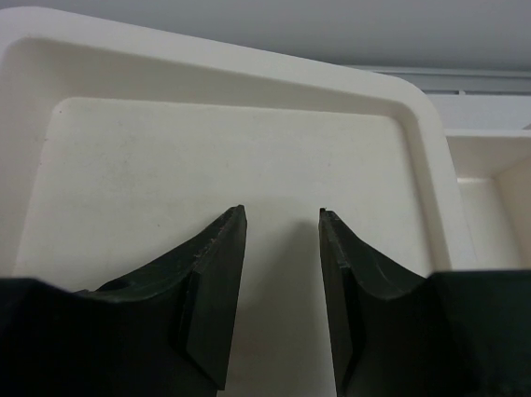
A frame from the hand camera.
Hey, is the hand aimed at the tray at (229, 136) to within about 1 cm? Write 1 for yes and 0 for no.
0
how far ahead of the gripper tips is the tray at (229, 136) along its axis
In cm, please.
4.2 cm
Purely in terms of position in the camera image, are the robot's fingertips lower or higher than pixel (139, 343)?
higher
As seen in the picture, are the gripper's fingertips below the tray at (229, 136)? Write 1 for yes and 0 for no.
1
